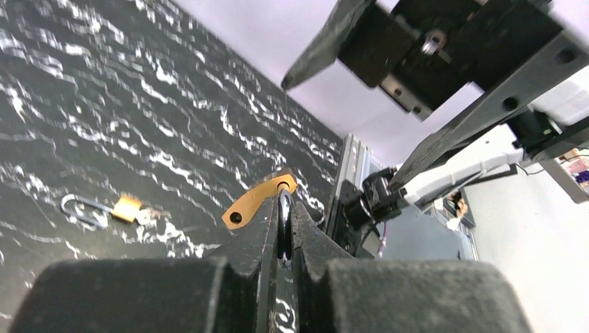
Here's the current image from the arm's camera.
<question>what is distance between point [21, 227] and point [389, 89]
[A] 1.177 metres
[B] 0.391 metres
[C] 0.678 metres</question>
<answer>B</answer>
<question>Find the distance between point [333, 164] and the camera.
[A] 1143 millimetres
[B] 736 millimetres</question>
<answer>B</answer>
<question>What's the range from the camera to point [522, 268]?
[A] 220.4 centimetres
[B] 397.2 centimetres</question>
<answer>A</answer>
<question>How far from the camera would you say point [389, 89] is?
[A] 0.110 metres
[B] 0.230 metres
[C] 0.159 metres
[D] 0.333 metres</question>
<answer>B</answer>
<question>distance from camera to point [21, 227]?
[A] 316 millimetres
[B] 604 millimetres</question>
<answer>A</answer>
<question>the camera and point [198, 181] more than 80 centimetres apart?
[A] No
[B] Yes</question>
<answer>A</answer>
